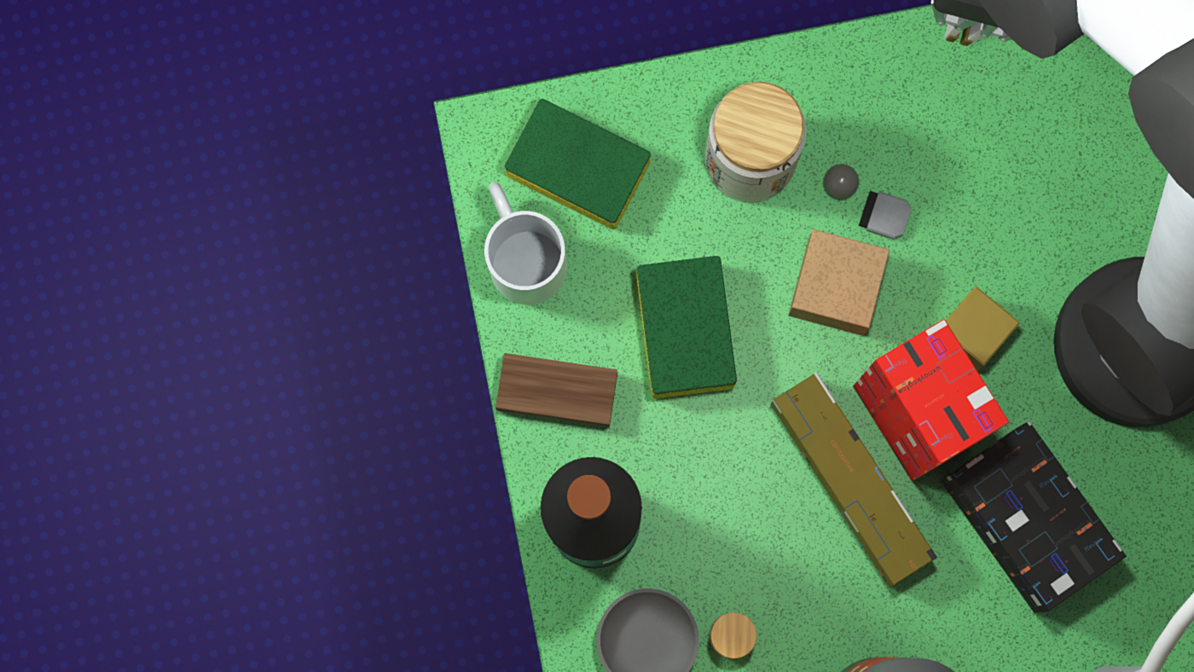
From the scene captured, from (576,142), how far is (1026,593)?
1.723ft

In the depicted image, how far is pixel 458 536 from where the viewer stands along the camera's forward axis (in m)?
2.608

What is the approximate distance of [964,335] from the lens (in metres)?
1.740

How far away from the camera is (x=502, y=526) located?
8.561 feet

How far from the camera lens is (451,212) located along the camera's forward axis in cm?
266.8

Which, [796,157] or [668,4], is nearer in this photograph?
[796,157]

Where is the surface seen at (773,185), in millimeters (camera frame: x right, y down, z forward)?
(145, -124, 1749)

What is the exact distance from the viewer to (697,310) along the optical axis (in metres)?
1.755

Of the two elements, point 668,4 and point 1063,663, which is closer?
point 1063,663

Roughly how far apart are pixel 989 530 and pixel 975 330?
0.165 meters

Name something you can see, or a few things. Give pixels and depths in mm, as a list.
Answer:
- plug (885, 215): 1793 mm

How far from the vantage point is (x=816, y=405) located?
174.2 cm

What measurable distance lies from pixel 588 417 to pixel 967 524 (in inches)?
12.89

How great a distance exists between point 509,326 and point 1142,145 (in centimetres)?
56.1

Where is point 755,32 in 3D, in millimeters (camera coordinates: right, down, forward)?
(201, -385, 2698)

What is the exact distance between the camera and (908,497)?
176.8 cm

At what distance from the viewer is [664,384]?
68.75 inches
